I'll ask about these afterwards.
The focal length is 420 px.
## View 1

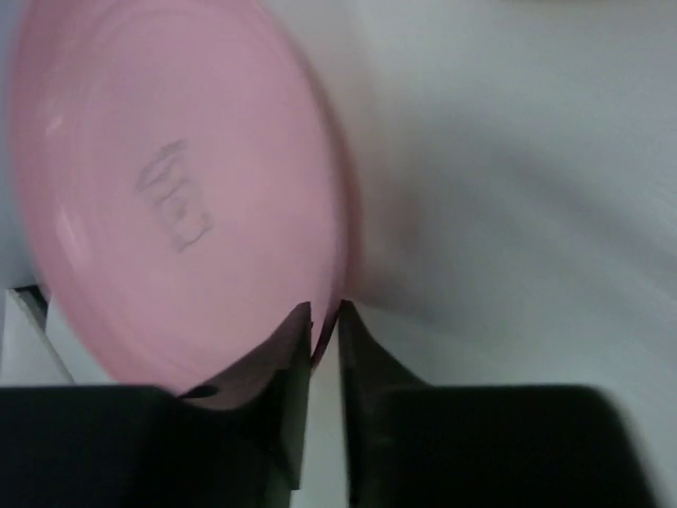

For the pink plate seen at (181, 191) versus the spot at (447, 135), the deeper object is the pink plate seen at (181, 191).
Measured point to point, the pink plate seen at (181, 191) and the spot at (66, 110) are 8.3 cm apart.
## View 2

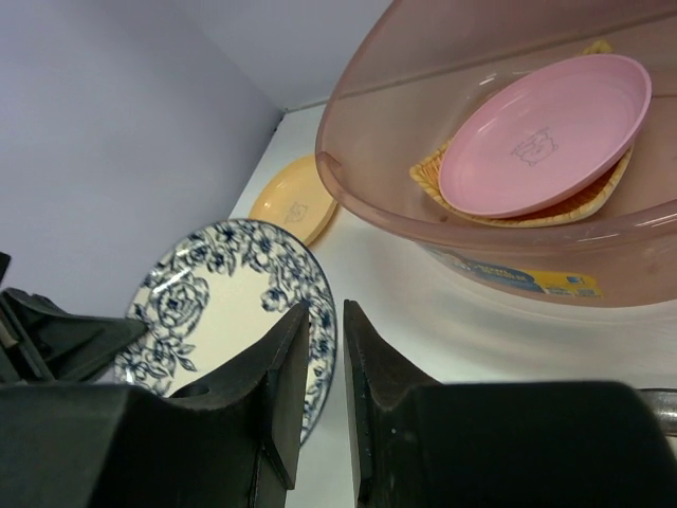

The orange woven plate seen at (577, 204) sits 33.8 cm from the camera.
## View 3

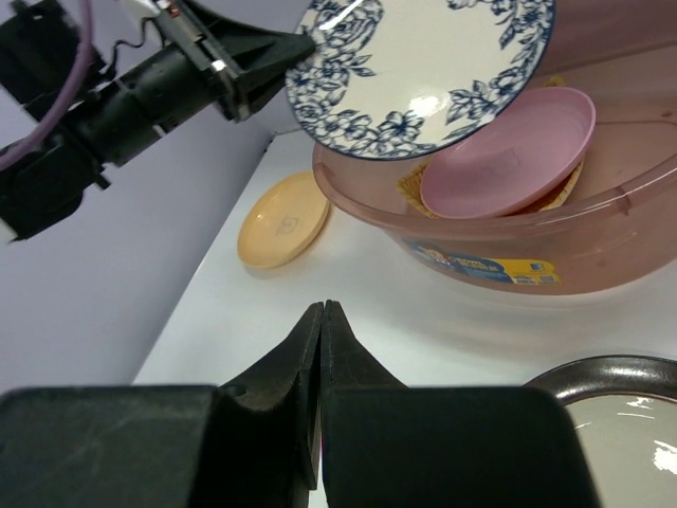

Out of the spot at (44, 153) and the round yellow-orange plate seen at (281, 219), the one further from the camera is the round yellow-orange plate seen at (281, 219).
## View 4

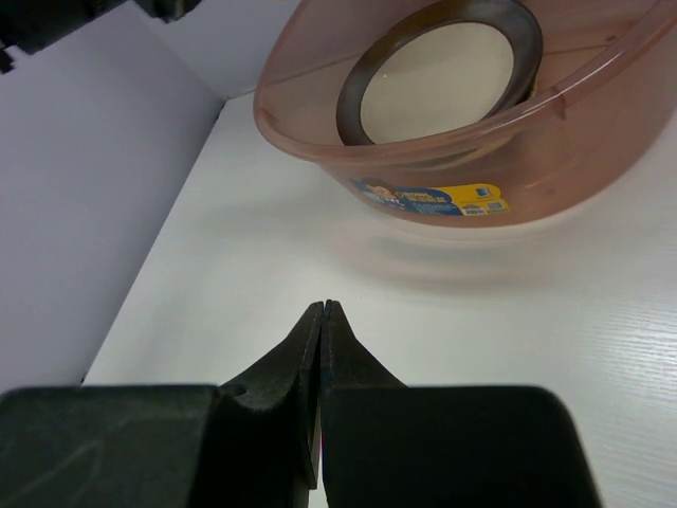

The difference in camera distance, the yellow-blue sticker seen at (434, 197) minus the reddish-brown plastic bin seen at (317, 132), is -13.0 cm.
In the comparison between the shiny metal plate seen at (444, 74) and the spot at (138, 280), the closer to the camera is the shiny metal plate seen at (444, 74).
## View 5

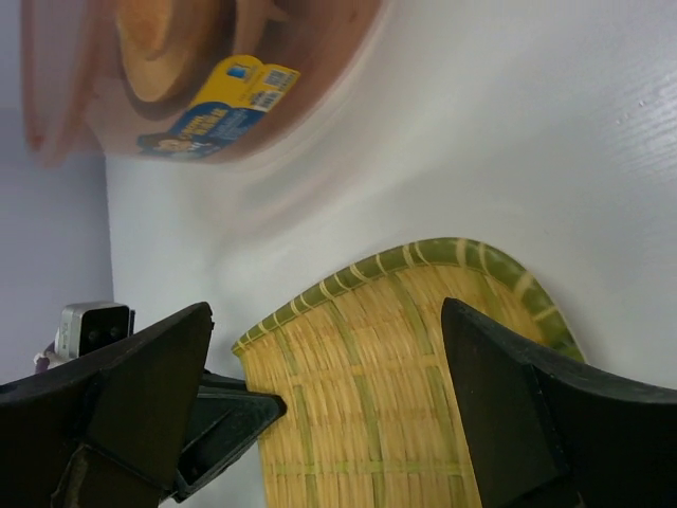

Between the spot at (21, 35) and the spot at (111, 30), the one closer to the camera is the spot at (111, 30).
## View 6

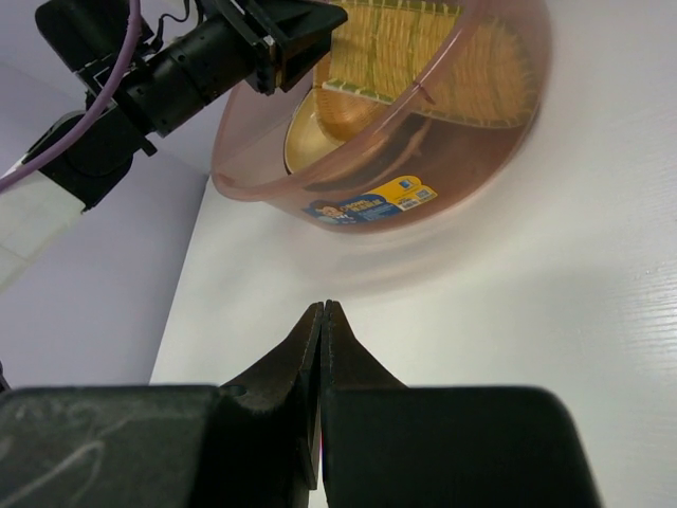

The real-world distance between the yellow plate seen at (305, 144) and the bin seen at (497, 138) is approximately 26.4 cm.
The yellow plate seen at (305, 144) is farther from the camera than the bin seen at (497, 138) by 18.2 cm.
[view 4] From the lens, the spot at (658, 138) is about 34.3 cm away.
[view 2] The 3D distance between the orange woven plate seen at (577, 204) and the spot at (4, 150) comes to 76.0 cm.
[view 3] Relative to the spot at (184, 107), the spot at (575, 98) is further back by 7.8 cm.
